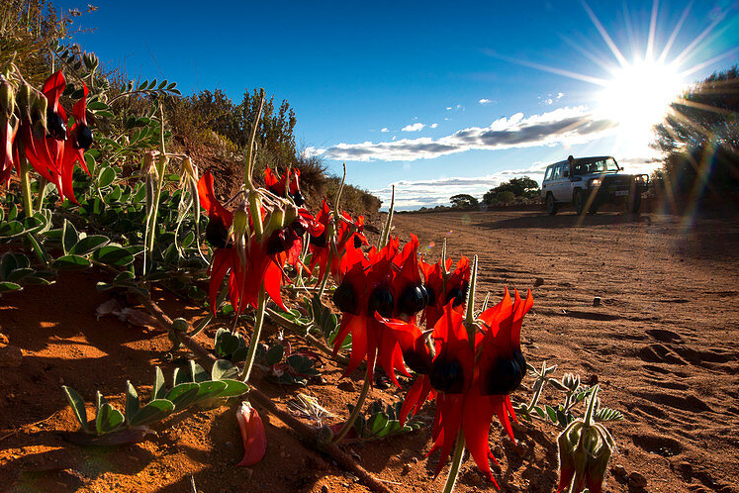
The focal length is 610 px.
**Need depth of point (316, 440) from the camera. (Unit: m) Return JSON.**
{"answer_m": 0.391}

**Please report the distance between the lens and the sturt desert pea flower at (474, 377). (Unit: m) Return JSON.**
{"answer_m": 0.283}

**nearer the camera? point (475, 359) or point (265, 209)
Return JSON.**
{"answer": "point (475, 359)"}

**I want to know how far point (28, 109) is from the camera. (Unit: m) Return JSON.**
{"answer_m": 0.399}

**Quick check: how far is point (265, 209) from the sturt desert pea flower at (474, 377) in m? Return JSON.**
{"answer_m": 0.149}

